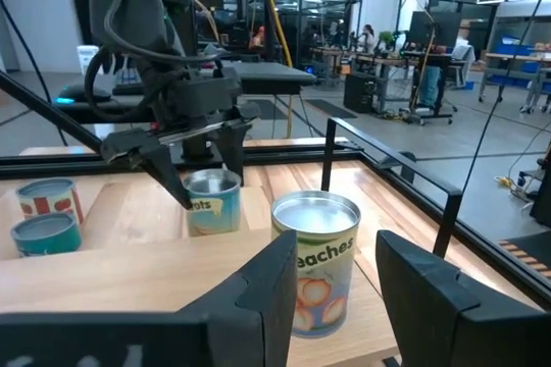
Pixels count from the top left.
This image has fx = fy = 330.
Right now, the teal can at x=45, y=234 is 44 cm from the gripper tips.
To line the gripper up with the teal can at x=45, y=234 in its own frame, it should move 33 cm left and 14 cm down.
